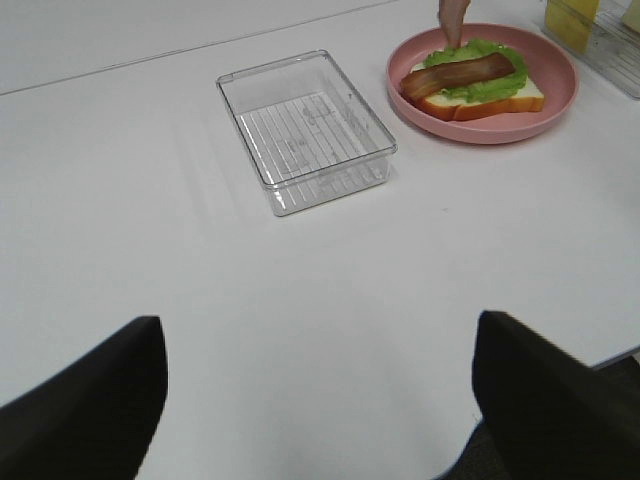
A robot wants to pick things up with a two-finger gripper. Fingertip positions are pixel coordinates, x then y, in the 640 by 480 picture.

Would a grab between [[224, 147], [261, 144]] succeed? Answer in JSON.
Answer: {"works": true}

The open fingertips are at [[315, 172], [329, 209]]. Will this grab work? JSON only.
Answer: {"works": true}

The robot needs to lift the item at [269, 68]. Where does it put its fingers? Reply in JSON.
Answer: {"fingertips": [[233, 158], [258, 150]]}

